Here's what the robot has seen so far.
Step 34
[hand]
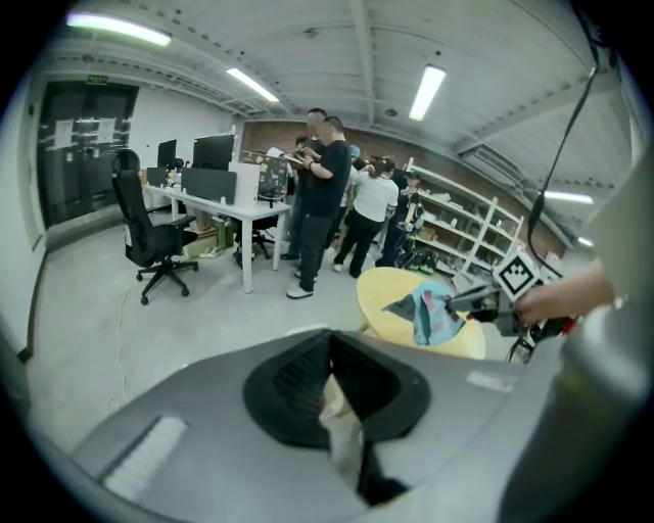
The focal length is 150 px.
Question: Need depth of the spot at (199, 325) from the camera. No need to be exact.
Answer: 3 ft.

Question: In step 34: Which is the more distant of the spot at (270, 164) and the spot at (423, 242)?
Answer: The spot at (423, 242).

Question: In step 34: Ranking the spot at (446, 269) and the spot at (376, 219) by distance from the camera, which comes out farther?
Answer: The spot at (446, 269).

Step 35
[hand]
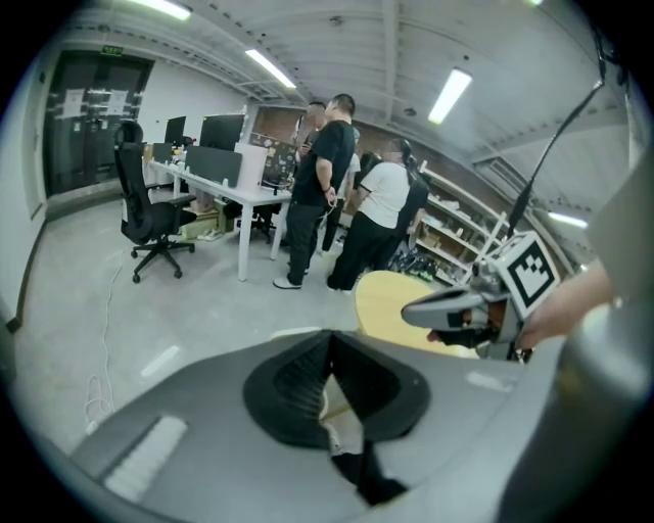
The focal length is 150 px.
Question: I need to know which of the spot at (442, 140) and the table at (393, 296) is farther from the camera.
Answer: The spot at (442, 140).

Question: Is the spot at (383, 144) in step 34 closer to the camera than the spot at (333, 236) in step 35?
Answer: No.

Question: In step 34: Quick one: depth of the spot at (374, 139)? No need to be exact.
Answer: 10 ft.

